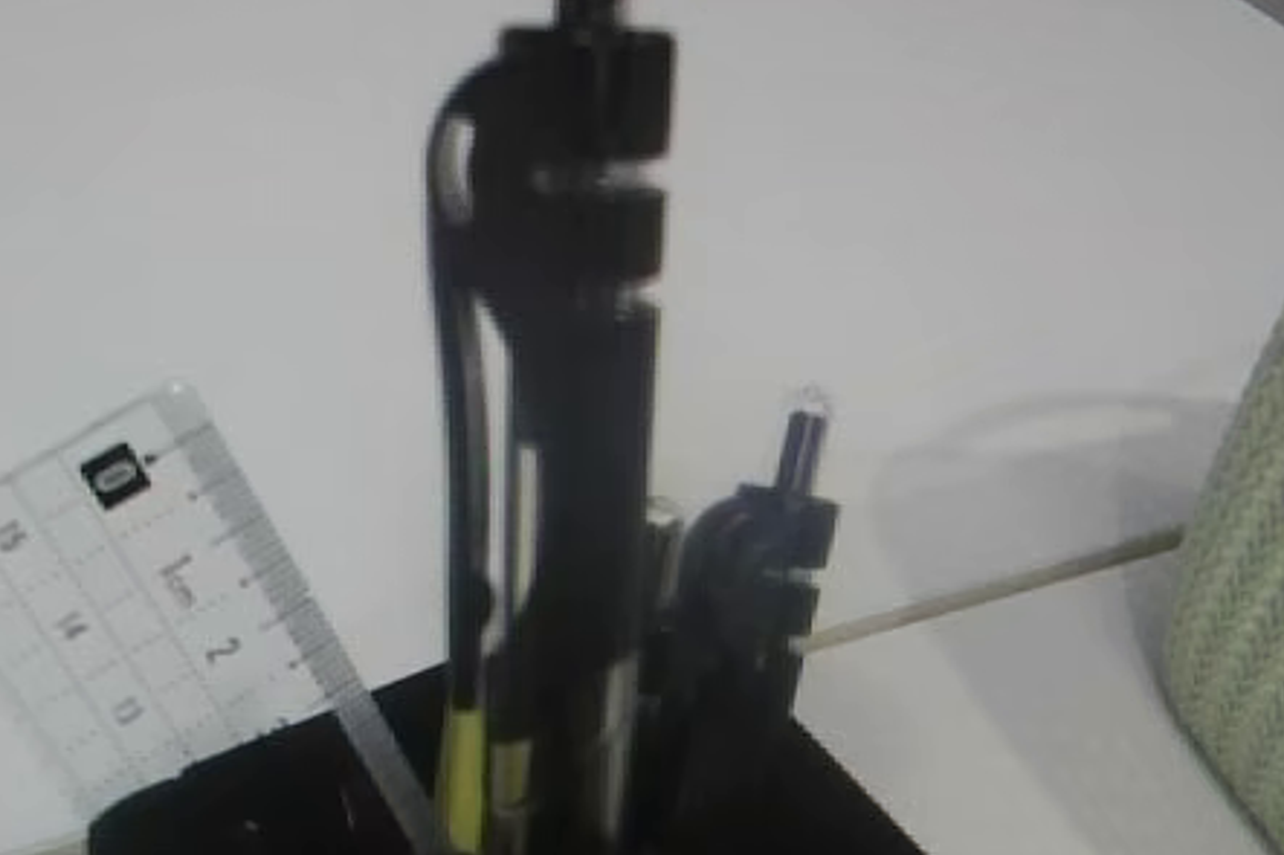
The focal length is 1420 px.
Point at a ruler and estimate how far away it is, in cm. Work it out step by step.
Location: (120, 578)
Opposite edges: (47, 756), (314, 603)
Size in pixels = √((314 − 47)² + (756 − 603)²) = 308 px
Real size ≈ 2.8 cm
Distance from the camera = focal length × real size / size in pixels = 1420 × 2.8 / 308 = 12.9 cm
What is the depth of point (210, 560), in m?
0.135
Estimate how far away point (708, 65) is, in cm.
50.8
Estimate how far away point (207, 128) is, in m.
0.426
